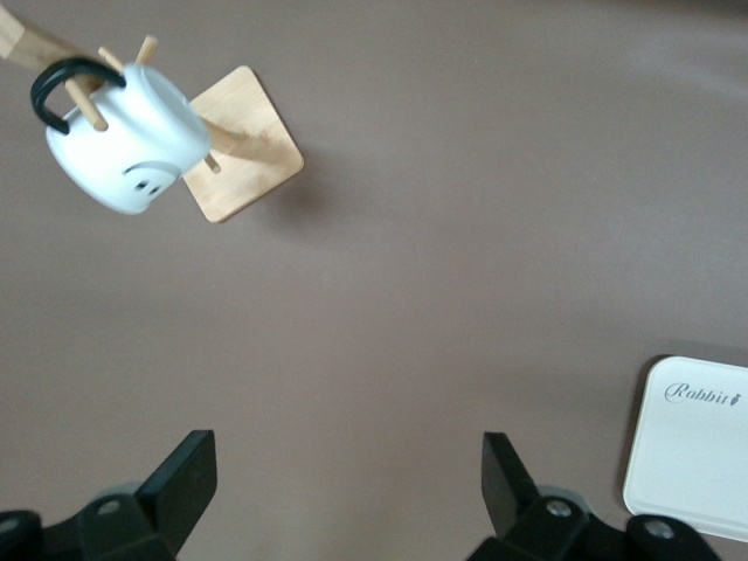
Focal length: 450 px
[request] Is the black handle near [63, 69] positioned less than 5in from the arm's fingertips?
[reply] nope
